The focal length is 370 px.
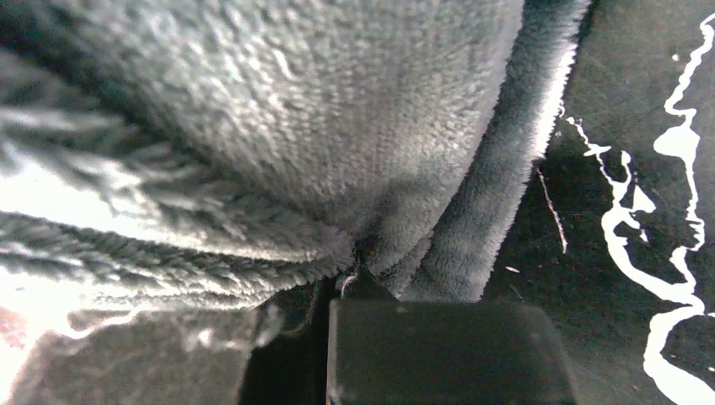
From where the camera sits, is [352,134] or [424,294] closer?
[352,134]

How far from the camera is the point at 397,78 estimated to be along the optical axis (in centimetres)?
6.8

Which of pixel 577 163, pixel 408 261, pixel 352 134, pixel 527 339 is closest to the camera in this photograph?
pixel 527 339

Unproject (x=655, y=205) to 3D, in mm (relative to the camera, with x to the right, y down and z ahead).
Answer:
(70, 0, 85)

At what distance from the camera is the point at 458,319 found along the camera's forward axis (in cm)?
3.4

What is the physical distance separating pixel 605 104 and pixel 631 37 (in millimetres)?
14

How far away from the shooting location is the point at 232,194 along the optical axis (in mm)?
64

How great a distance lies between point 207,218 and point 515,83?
0.248 feet

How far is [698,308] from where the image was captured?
0.09 meters

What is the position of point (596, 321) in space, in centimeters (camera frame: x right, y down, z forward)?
(7.1, 3.4, 10.7)

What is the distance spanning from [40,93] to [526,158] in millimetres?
99

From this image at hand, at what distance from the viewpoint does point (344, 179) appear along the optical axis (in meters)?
0.08

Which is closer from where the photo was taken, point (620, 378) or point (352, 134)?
point (352, 134)

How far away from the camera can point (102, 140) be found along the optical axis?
4.7 cm

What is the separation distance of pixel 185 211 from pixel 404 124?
4.5 centimetres

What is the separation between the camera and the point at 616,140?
8.5 cm

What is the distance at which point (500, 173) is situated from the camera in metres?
0.10
